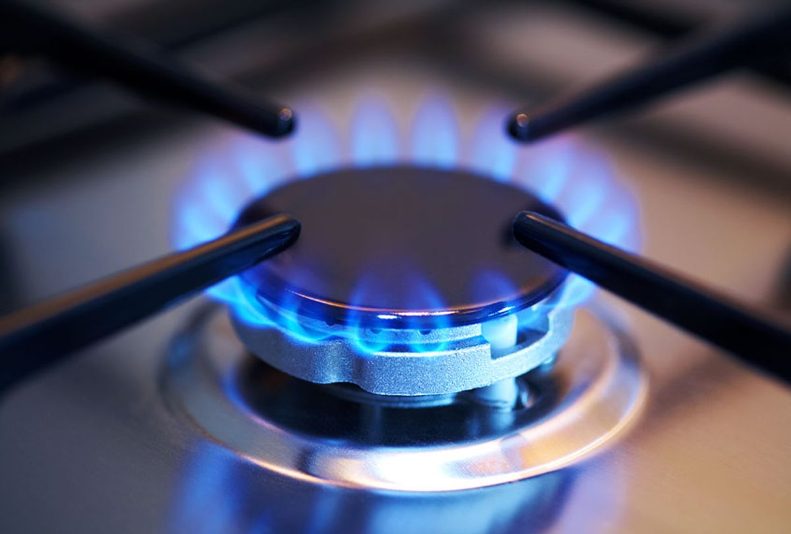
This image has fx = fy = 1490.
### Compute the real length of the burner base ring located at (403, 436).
Probably 0.097 metres.

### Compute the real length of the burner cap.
Probably 0.072 metres.

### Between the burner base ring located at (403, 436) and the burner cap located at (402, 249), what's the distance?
0.041 metres

